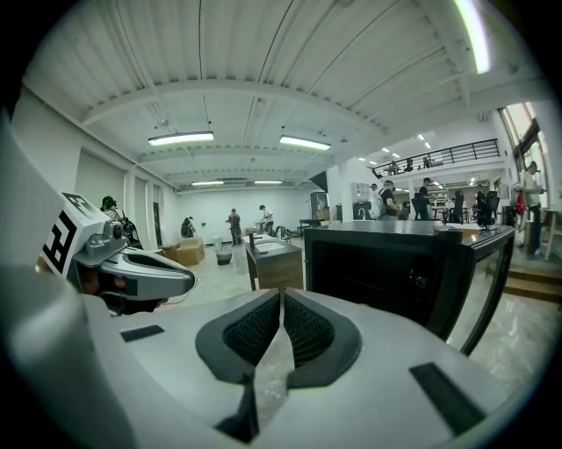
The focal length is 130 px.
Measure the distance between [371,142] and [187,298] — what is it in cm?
496.5

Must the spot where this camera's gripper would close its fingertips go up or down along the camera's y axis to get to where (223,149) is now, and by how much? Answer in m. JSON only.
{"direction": "up", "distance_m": 1.888}

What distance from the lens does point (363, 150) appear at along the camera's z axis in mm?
2920

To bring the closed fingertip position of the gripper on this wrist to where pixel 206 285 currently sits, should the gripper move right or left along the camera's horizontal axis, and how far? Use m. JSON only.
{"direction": "left", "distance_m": 1.335}

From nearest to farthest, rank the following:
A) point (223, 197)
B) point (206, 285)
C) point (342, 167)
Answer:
point (206, 285) < point (342, 167) < point (223, 197)

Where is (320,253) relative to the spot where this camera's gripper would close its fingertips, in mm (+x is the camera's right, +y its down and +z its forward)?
(130, 43, 304)

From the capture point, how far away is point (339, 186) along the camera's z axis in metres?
4.163

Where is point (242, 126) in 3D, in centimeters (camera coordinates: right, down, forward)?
(-76.7, -188.6, 217.3)

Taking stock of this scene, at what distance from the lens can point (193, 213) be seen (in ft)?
16.283

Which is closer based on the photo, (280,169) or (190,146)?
(190,146)

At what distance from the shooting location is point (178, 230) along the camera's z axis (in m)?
4.844

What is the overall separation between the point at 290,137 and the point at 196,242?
374.6 centimetres

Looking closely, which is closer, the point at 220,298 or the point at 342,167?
the point at 220,298

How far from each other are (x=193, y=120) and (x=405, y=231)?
2.932 meters

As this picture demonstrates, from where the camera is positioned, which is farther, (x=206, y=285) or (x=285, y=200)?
(x=285, y=200)

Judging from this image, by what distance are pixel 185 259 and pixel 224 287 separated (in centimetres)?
195.4

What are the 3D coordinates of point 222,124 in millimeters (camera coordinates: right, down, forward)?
(-1104, -1849, 1985)

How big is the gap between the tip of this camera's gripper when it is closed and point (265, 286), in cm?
118.3

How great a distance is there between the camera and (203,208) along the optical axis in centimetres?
502.9

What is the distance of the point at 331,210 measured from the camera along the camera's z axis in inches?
176.27

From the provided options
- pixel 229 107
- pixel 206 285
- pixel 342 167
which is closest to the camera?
pixel 229 107

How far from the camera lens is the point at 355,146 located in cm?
308.2

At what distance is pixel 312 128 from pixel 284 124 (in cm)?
61.6

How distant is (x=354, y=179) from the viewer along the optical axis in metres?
4.374

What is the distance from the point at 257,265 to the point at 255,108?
7.611 ft

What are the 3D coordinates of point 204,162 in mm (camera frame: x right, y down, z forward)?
(-2339, -1838, 3425)

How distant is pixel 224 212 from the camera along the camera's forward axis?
5224 millimetres
